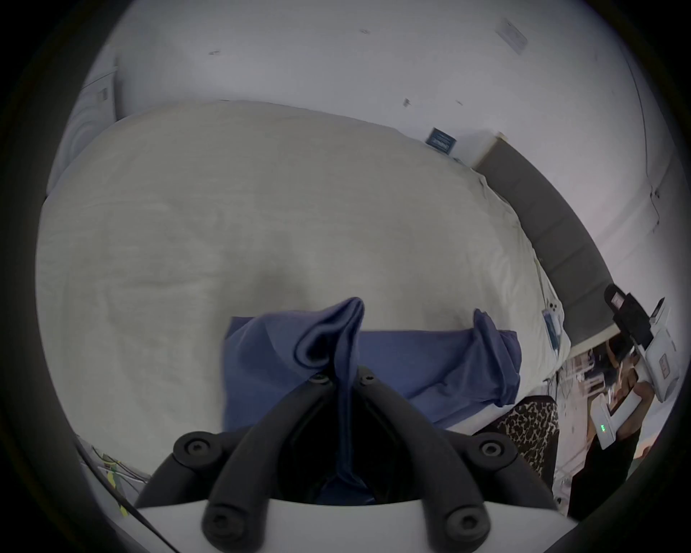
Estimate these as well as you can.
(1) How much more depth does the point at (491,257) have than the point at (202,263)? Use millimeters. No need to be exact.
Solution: 260
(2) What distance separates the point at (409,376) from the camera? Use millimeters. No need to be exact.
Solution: 244
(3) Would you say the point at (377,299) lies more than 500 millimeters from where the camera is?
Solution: no
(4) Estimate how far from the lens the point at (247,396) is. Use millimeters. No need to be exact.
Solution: 177
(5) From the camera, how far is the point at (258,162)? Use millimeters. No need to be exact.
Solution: 365
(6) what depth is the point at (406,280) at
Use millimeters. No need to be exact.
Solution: 339
